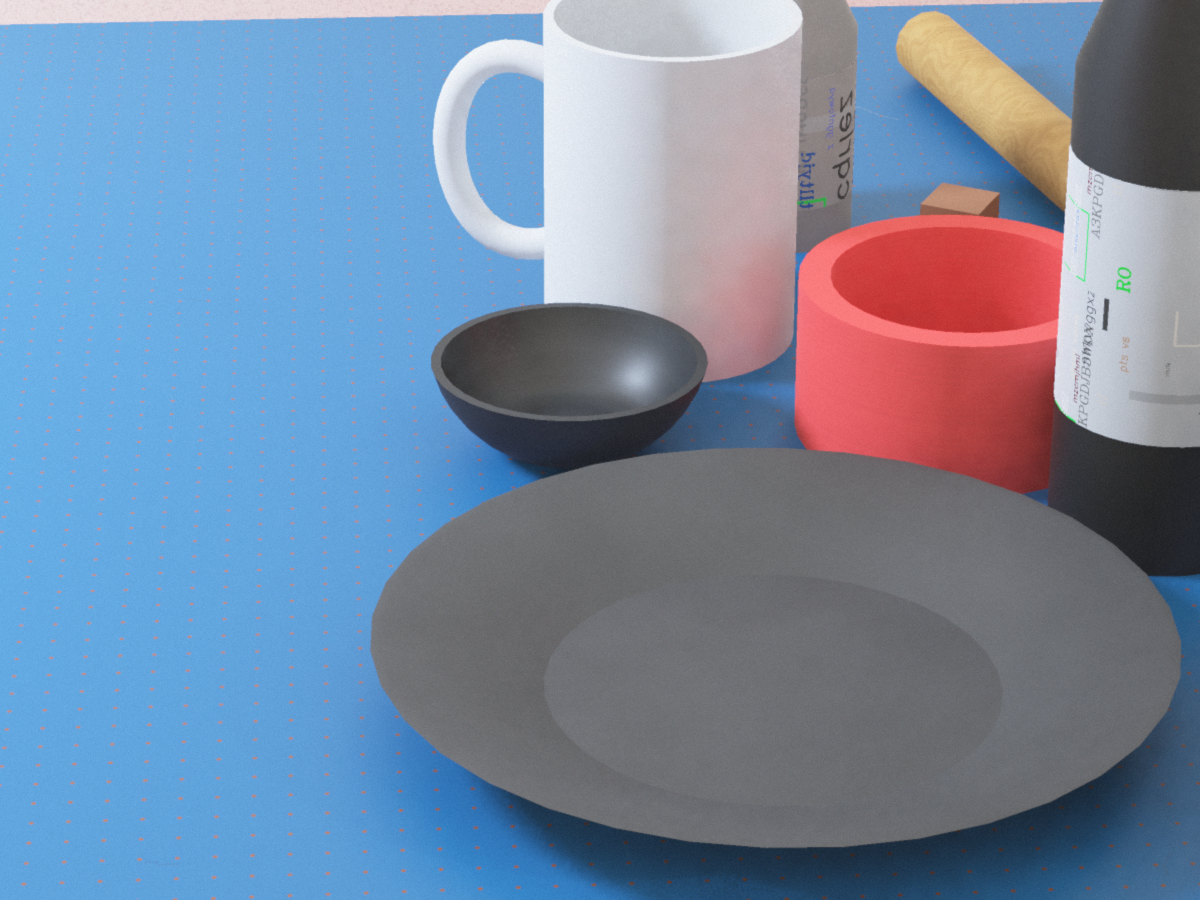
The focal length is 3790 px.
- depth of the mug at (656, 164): 112.1 cm
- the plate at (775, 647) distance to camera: 100.1 cm
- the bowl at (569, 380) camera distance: 113.8 cm
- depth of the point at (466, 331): 112.5 cm
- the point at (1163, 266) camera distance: 100.4 cm
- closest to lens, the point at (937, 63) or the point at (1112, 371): the point at (1112, 371)
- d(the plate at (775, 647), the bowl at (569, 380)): 16.5 cm
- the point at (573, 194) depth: 114.0 cm
